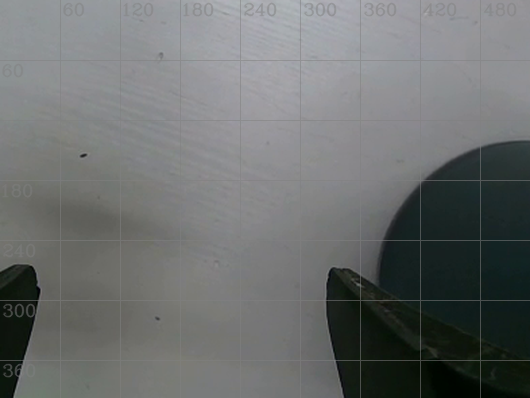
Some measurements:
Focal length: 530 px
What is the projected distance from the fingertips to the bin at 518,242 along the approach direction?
5.8 cm.

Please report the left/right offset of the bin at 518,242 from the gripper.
14.7 cm right.

